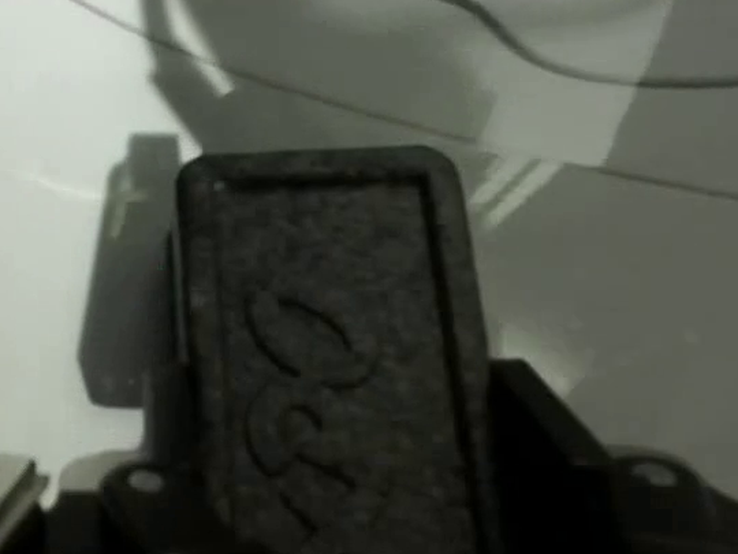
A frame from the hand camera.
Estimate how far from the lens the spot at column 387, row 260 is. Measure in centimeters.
Roughly 17.1 centimeters.

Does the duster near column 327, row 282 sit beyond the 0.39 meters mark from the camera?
No.

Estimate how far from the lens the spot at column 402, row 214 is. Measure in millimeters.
Roughly 176 millimeters.

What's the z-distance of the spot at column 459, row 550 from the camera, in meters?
Roughly 0.150 meters.

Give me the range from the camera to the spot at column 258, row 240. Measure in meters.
Roughly 0.168 meters.

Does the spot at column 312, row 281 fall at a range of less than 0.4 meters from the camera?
Yes.

